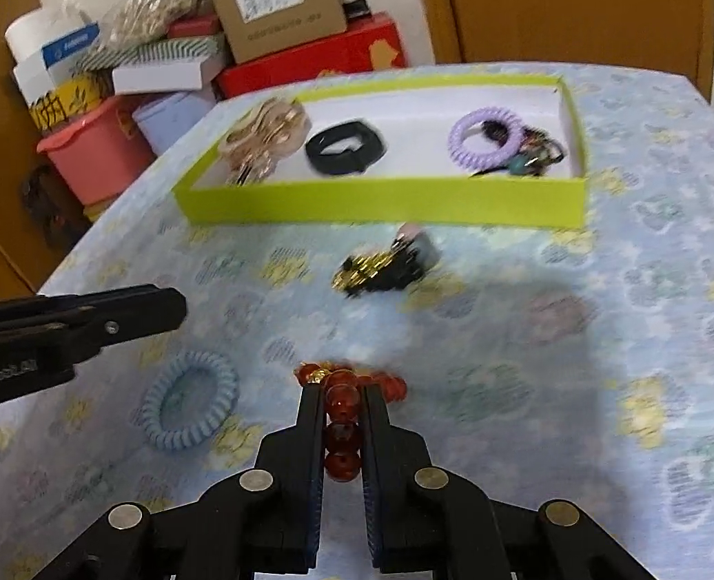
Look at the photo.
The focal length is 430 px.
Less than 34cm from the camera: is that where the spot at pixel <34, 304> is? True or false? True
distance from camera to the spot at pixel <128, 252>? Tell me briefly. Looks like 31.2cm.
Compare the depth of the spot at pixel <548, 18> and the spot at pixel <646, 361>. Which is farther? Tell me briefly. Farther: the spot at pixel <548, 18>
between the spot at pixel <584, 31> and the spot at pixel <104, 507> which is further from camera
Tell me briefly. Probably the spot at pixel <584, 31>.
